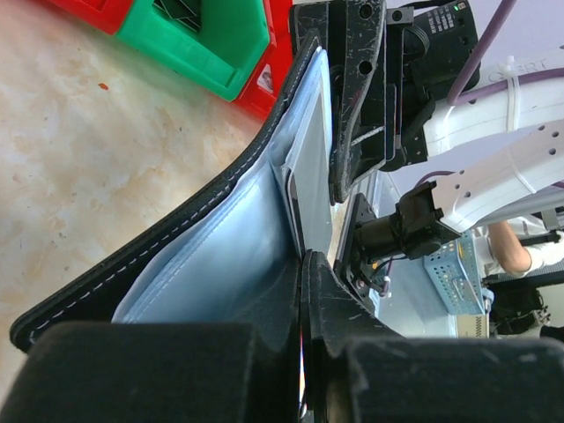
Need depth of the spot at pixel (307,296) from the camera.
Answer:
10.0 cm from the camera.
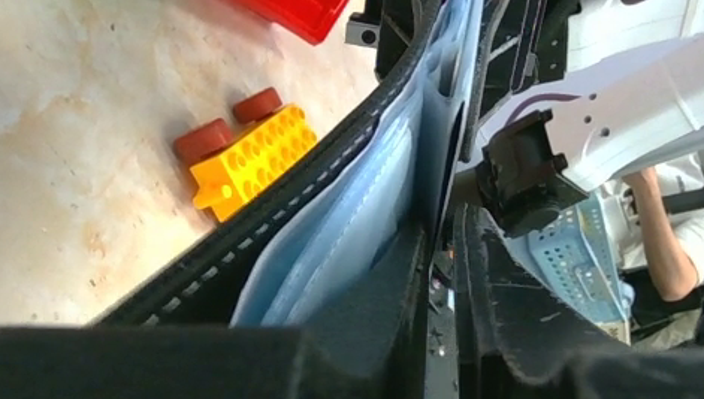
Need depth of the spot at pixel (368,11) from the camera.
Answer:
26.0 cm from the camera.
